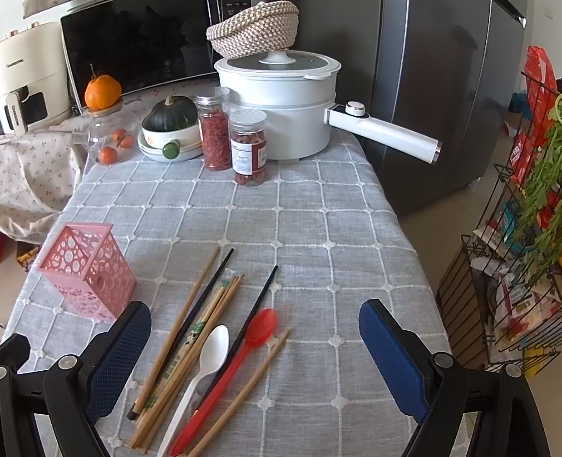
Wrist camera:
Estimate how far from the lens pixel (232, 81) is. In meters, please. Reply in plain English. The depth of pixel (232, 81) is 0.417 m.
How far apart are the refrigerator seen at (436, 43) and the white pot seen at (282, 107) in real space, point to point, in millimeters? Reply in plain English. Taking depth into account, the refrigerator seen at (436, 43) and the white pot seen at (282, 107) are 405 mm apart.
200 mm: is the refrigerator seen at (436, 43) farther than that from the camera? yes
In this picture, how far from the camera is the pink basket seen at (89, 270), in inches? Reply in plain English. From where the picture was taken, the pink basket seen at (89, 270) is about 8.8 in away.
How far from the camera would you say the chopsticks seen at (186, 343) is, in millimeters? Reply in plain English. The camera sees the chopsticks seen at (186, 343) at a depth of 269 mm.
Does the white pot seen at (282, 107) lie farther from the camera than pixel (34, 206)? no
